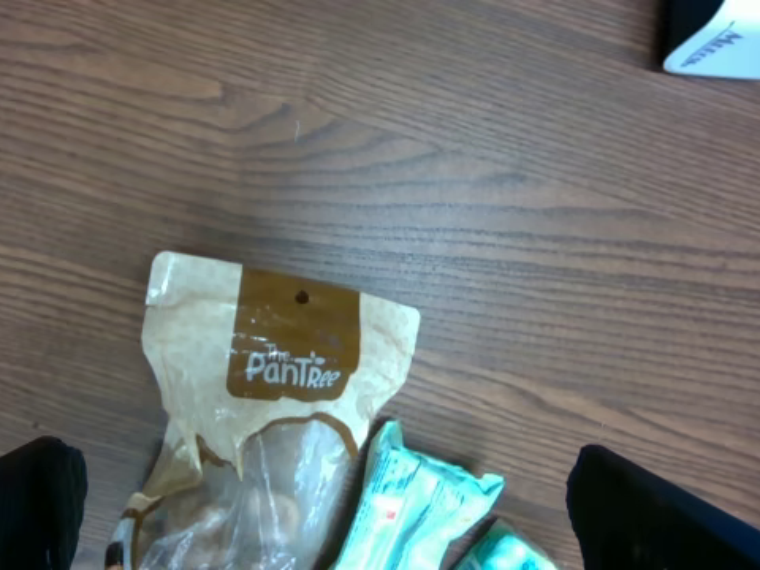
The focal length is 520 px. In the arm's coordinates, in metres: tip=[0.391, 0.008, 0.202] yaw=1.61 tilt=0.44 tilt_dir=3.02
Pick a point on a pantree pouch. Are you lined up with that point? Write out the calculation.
Pantree pouch: at (279, 350)
Spot straight below the gripper: (295, 348)
Offset right in the picture ≈ -0.008 m
Offset up in the picture ≈ -0.001 m
Picture right, in the arm's axes = (cos(yaw), sin(yaw)) = (cos(1.61), sin(1.61)) = (-0.039, 0.999)
Picture up, in the arm's axes = (-sin(yaw), cos(yaw)) = (-0.999, -0.039)
Move = offset right * picture right + offset up * picture up = -0.008 * (-0.039, 0.999) + (-0.001) * (-0.999, -0.039) = (0.001, -0.008) m
New position = tip + move = (0.391, 0.008) + (0.001, -0.008) = (0.392, 0.000) m
Length of the move = sqrt(0.001^2 + (-0.008)^2) = 0.008 m
Lined up (within 0.02 m)? 0.008 < 0.02, so yes
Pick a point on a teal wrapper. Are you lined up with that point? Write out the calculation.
Teal wrapper: at (423, 501)
Spot straight below the gripper: (295, 348)
Offset right in the picture ≈ 0.071 m
Offset up in the picture ≈ -0.085 m
Picture right, in the arm's axes = (cos(yaw), sin(yaw)) = (cos(1.61), sin(1.61)) = (-0.039, 0.999)
Picture up, in the arm's axes = (-sin(yaw), cos(yaw)) = (-0.999, -0.039)
Move = offset right * picture right + offset up * picture up = 0.071 * (-0.039, 0.999) + (-0.085) * (-0.999, -0.039) = (0.082, 0.074) m
New position = tip + move = (0.391, 0.008) + (0.082, 0.074) = (0.473, 0.082) m
Length of the move = sqrt(0.082^2 + 0.074^2) = 0.110 m
Lined up (within 0.02 m)? 0.110 >= 0.02, so no
